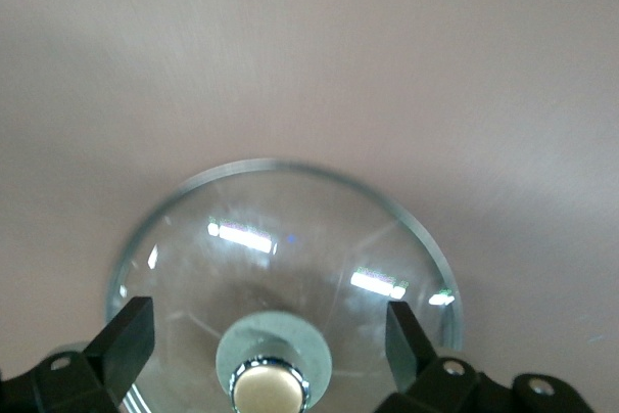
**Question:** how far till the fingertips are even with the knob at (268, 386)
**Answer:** ~0.046 metres

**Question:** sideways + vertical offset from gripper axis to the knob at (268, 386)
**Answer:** 0.005 metres to the left, then 0.060 metres down

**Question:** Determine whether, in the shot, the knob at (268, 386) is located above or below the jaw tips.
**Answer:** below

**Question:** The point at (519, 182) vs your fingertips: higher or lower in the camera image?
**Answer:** higher

